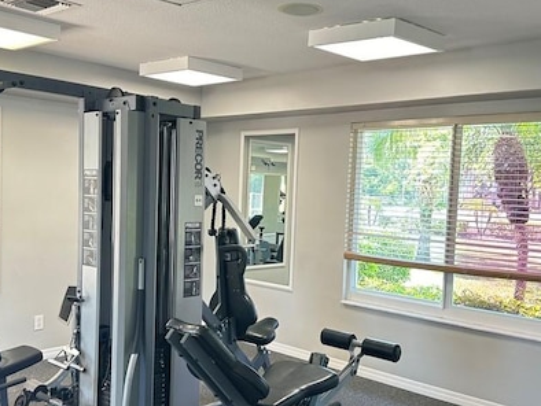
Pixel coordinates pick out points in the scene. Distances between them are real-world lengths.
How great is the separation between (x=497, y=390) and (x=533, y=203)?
4.21ft

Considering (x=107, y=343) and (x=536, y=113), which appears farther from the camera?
(x=536, y=113)

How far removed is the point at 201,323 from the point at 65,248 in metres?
2.21

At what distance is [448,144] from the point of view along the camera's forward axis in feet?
14.9

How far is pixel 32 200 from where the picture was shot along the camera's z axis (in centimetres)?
483

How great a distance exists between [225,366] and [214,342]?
0.40 ft

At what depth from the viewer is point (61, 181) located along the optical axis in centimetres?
502

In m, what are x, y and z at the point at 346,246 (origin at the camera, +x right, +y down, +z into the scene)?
(0.62, 0.36, 5.08)

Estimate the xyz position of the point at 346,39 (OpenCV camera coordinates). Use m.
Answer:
(0.43, -0.93, 3.55)

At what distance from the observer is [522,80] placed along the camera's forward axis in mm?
3894

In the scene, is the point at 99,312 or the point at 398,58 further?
the point at 398,58

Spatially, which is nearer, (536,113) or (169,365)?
(169,365)

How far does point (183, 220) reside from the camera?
3214 mm

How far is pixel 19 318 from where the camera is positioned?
15.7 ft

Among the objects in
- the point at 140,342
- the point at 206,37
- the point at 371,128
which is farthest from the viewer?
the point at 371,128

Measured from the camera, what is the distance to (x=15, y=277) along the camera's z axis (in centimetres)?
476

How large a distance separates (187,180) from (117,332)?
86 cm

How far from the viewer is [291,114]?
5.36 metres

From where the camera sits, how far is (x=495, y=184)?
4.31 metres

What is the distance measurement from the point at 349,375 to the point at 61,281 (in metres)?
2.89

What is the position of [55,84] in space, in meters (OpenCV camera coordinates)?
(-1.03, -0.57, 2.92)

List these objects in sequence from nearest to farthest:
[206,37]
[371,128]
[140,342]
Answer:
[140,342]
[206,37]
[371,128]

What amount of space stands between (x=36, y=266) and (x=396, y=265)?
2.87m
